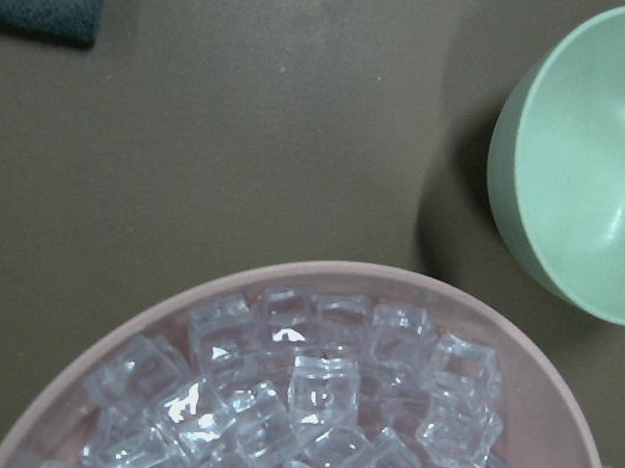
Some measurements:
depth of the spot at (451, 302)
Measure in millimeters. 173mm from the camera.
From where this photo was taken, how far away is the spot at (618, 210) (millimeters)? Somewhere near 290mm.
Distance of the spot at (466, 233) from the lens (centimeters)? Close to 28cm.
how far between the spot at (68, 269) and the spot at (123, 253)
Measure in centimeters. 2cm or so.
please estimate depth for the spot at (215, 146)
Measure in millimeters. About 245mm from the camera.
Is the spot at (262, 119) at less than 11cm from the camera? no
